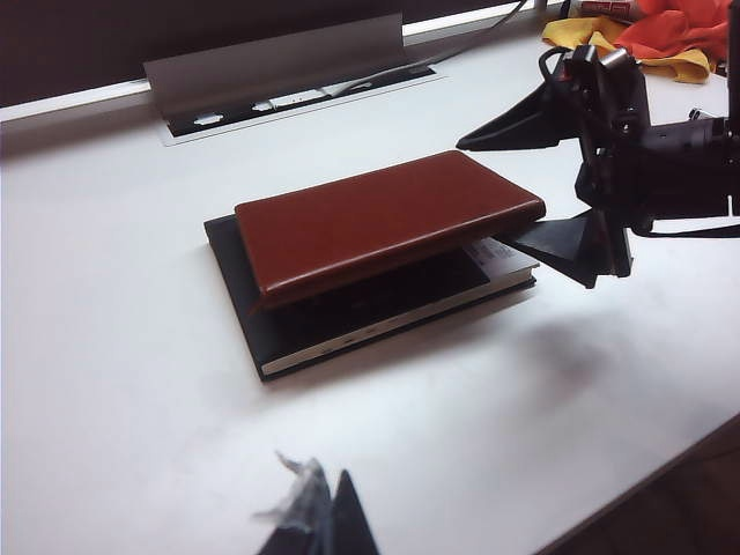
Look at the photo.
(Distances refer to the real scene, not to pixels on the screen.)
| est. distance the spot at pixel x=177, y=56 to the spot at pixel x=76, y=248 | 12.2 inches |
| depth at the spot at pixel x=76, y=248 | 19.0 inches |
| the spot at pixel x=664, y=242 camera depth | 19.4 inches |
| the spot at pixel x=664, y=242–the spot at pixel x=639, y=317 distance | 4.3 inches |
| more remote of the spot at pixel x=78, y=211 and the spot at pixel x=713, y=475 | the spot at pixel x=713, y=475 |
